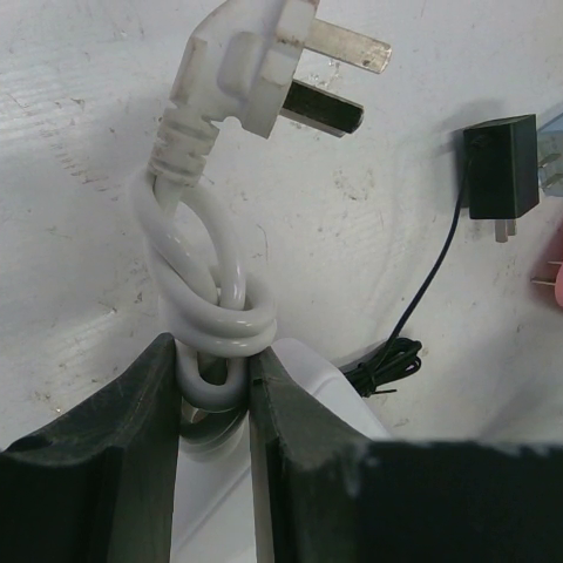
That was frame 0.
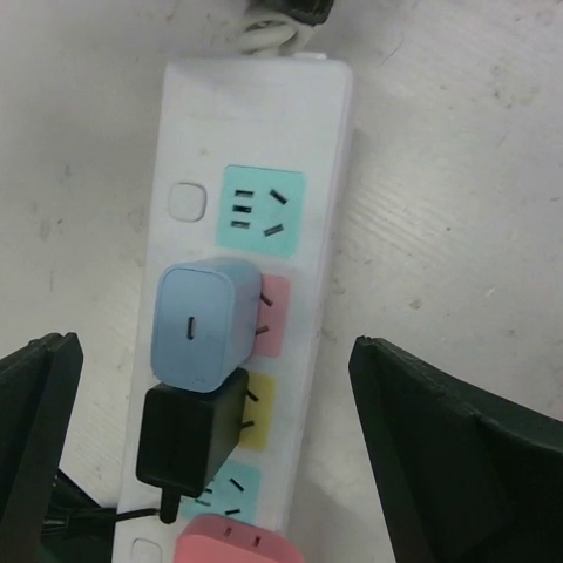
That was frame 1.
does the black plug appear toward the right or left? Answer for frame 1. left
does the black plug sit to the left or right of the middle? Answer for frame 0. right
